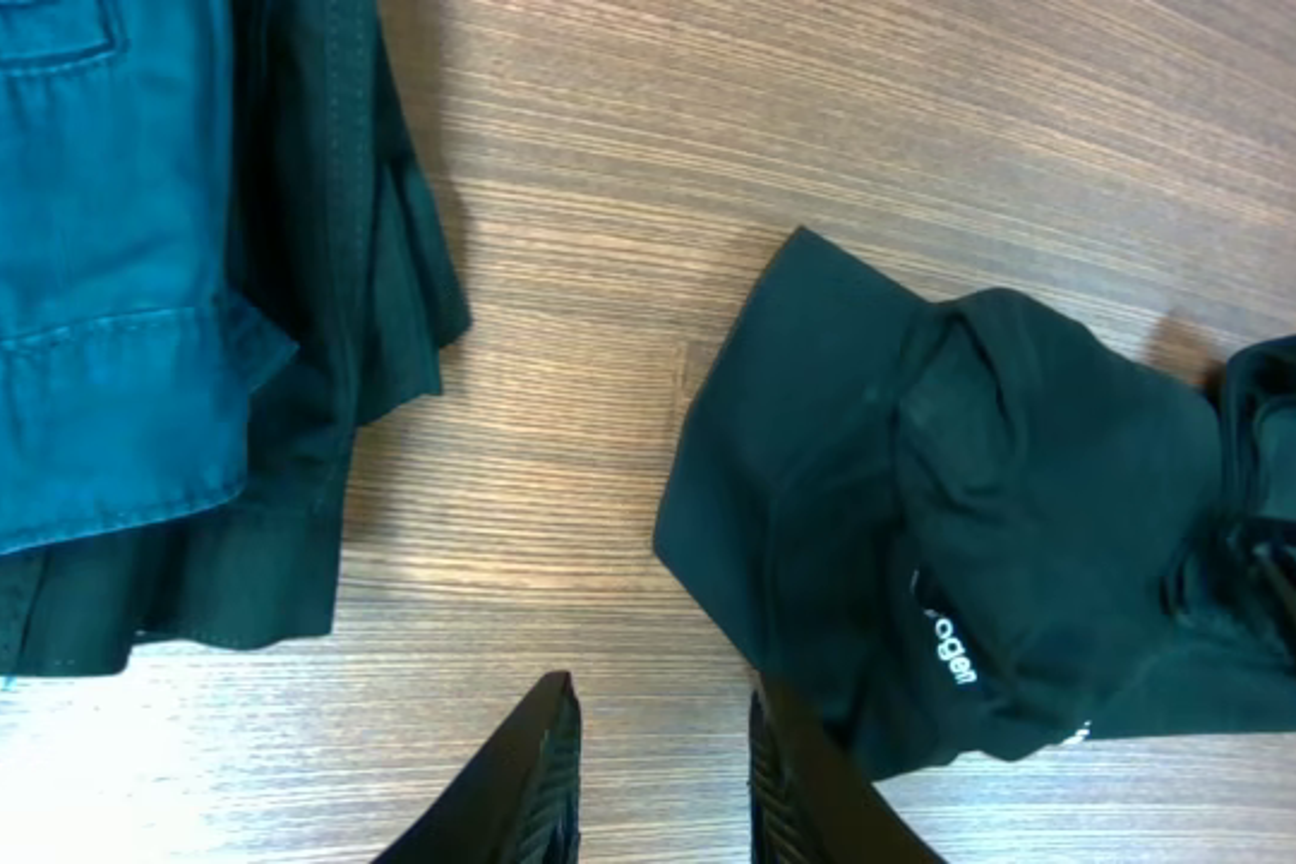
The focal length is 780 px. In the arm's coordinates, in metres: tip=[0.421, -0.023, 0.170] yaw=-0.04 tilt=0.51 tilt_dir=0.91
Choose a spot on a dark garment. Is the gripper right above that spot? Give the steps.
Dark garment: at (219, 577)
Going straight down, the gripper lands at: (505, 506)
Offset right in the picture ≈ -0.078 m
Offset up in the picture ≈ -0.008 m
Picture right, in the arm's axes = (cos(yaw), sin(yaw)) = (cos(-0.04), sin(-0.04)) = (0.999, -0.040)
Picture up, in the arm's axes = (-sin(yaw), cos(yaw)) = (0.040, 0.999)
Move = offset right × picture right + offset up × picture up = -0.078 × (0.999, -0.040) + (-0.008) × (0.040, 0.999) = (-0.078, -0.005) m
New position = tip + move = (0.421, -0.023) + (-0.078, -0.005) = (0.343, -0.028) m
Distance to move = √((-0.078)² + (-0.005)²) = 0.078 m
Lined up (within 0.02 m)? 0.078 ≥ 0.02, so no
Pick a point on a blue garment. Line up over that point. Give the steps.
Blue garment: at (90, 356)
Going straight down, the gripper lands at: (505, 506)
Offset right in the picture ≈ -0.089 m
Offset up in the picture ≈ 0.045 m
Picture right, in the arm's axes = (cos(yaw), sin(yaw)) = (cos(-0.04), sin(-0.04)) = (0.999, -0.040)
Picture up, in the arm's axes = (-sin(yaw), cos(yaw)) = (0.040, 0.999)
Move = offset right × picture right + offset up × picture up = -0.089 × (0.999, -0.040) + 0.045 × (0.040, 0.999) = (-0.087, 0.049) m
New position = tip + move = (0.421, -0.023) + (-0.087, 0.049) = (0.334, 0.026) m
Distance to move = √((-0.087)² + 0.049²) = 0.100 m
Lined up already (within 0.02 m)? 0.100 ≥ 0.02, so no
